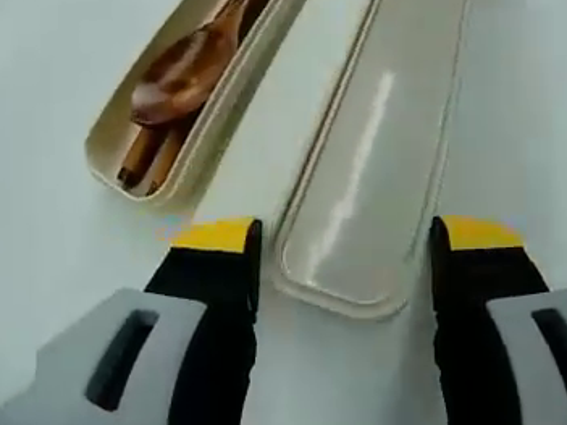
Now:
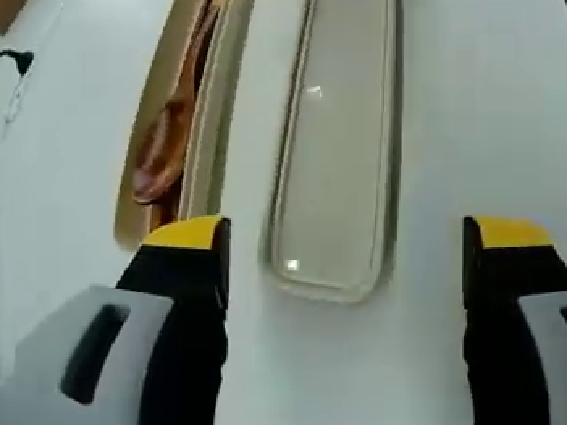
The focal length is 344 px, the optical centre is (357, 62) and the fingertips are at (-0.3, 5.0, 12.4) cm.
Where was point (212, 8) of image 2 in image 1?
out of view
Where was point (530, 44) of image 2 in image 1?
out of view
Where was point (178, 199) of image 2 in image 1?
[182, 133]
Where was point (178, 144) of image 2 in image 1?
[207, 70]
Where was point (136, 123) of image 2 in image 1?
[159, 35]
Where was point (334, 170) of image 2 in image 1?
[372, 169]
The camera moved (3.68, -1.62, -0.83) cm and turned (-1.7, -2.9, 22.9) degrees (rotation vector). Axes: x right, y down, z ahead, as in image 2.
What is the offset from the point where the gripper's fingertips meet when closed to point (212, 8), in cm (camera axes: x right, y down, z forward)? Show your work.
Same point in image 1: out of view, so can't triangulate
Depth by eye ≈ 21.2 cm
Right of the camera ≈ -9.6 cm
Down from the camera ≈ -3.6 cm
From the fingertips = (right, down, depth) - fingertips = (-9.6, -3.6, 21.2) - (-0.3, 5.0, 12.4) = (-9.3, -8.6, 8.8) cm
Between the fingers? no
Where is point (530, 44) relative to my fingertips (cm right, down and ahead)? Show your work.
Same point in image 1: out of view, so can't triangulate
Depth by eye ≈ 15.4 cm
Right of the camera ≈ 8.5 cm
Down from the camera ≈ -0.9 cm
From the fingertips = (right, down, depth) - fingertips = (8.5, -0.9, 15.4) - (-0.3, 5.0, 12.4) = (8.8, -5.9, 3.0) cm
Between the fingers? no
